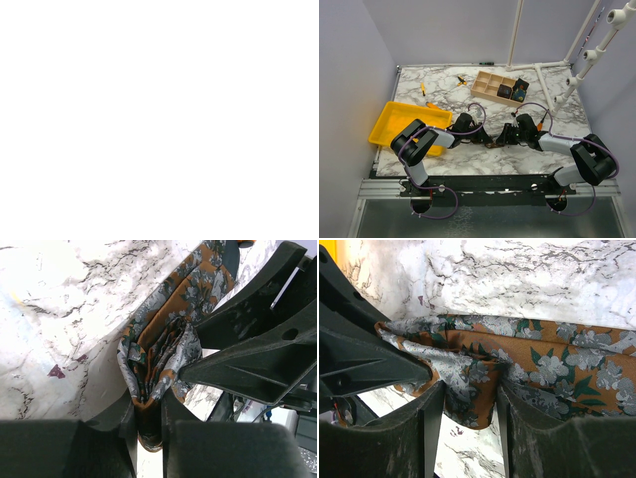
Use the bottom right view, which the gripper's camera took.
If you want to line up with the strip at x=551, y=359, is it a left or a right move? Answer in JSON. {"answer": "right"}
